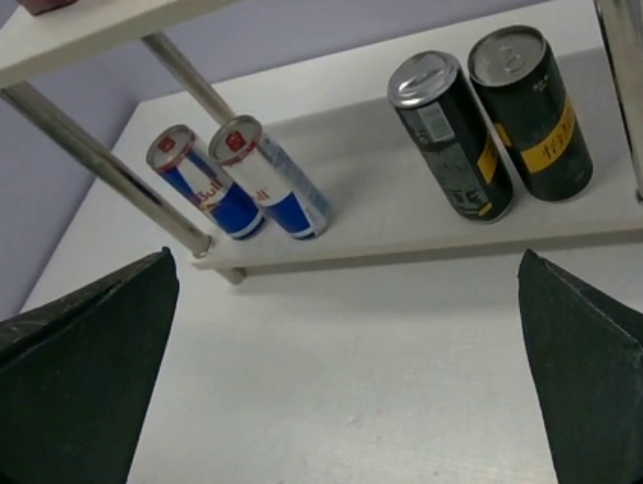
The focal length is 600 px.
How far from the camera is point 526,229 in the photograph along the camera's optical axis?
1.563 feet

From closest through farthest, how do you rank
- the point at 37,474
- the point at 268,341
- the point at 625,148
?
the point at 37,474, the point at 625,148, the point at 268,341

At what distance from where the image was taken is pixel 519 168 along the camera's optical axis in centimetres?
45.0

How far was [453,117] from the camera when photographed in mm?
414

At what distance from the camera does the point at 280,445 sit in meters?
0.57

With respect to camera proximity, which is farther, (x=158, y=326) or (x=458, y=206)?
(x=458, y=206)

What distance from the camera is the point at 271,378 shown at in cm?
61.7

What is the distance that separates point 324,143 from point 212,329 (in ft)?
0.81

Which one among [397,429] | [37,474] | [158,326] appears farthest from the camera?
[397,429]

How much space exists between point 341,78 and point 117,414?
2.490 feet

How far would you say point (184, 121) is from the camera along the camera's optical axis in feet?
3.27

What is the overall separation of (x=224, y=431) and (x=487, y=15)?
1.920 ft

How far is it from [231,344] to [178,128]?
9.51 inches

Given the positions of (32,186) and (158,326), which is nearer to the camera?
(158,326)

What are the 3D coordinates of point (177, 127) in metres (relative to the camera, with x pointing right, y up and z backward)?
(-0.138, 0.111, -0.578)

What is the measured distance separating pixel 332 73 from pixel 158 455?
53.5cm

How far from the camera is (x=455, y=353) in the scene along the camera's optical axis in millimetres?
525

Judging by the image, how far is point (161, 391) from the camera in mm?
687

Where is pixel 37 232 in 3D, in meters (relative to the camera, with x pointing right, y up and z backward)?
(-0.450, 0.017, -0.981)

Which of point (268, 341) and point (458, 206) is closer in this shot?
point (458, 206)

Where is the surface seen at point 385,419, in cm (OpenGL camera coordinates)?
(5.6, -15.3, -52.8)

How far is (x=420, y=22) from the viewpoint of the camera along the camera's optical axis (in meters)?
0.79

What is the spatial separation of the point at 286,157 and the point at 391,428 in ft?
0.83
